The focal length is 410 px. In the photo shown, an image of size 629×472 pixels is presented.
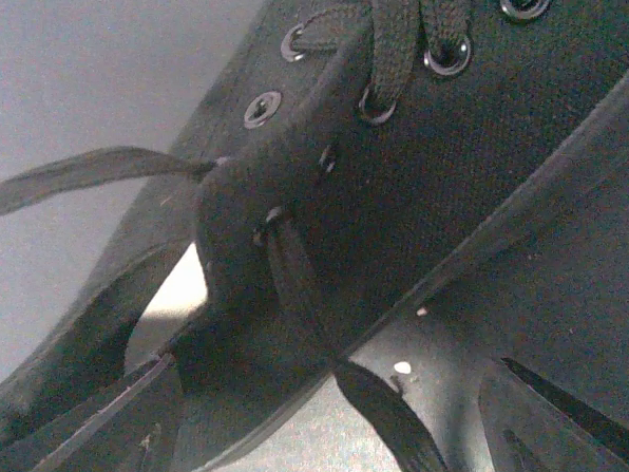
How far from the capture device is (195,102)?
0.160m

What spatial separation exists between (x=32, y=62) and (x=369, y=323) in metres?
0.228

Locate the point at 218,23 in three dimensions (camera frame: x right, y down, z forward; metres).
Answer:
(-0.036, -0.080, 0.155)

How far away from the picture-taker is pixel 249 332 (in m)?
0.092

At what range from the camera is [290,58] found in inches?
3.34

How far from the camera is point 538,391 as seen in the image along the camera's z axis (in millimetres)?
75

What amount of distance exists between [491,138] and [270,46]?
50 millimetres

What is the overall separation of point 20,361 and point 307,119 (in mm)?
226

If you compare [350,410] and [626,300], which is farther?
[350,410]

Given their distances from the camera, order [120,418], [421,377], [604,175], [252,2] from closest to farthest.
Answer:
1. [120,418]
2. [604,175]
3. [421,377]
4. [252,2]

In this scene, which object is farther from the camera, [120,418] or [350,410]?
[350,410]

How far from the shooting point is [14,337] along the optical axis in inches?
8.54

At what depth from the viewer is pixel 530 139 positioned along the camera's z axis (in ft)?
0.251

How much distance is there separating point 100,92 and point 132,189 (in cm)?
5.1

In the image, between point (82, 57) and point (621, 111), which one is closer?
point (621, 111)

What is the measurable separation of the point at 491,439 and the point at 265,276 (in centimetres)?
5.9

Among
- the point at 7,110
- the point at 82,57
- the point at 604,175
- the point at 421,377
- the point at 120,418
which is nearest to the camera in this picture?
the point at 120,418

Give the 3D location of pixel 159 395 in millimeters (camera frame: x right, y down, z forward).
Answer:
(-32, 33, 84)

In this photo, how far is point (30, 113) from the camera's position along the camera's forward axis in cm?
21.4

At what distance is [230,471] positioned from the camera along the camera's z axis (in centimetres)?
14.8

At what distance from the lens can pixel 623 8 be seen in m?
0.068

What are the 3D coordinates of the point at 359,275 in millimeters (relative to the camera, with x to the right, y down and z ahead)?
(10, 9, 91)
